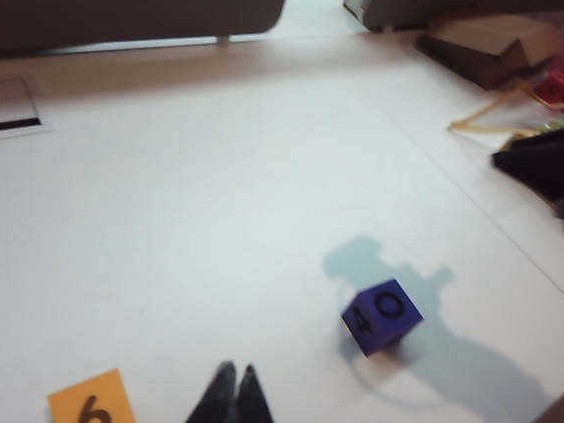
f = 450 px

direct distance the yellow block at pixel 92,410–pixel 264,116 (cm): 47.5
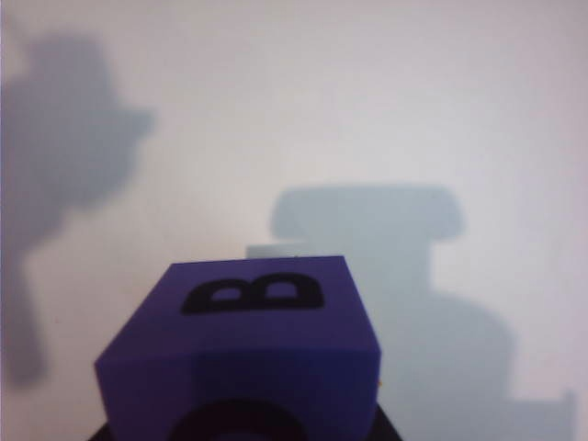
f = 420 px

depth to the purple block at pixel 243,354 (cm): 7.9
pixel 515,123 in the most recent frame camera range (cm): 19.4
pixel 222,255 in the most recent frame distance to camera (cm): 19.6
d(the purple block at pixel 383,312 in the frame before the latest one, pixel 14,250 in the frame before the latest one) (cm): 36.6
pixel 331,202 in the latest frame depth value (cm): 19.6
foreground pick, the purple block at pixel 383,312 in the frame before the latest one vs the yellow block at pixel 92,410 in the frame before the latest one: yellow block
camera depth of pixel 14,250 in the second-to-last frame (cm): 44.3
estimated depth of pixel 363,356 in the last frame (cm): 7.7
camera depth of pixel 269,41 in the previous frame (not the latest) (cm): 84.3
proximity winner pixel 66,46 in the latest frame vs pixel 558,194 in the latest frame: pixel 558,194 in the latest frame
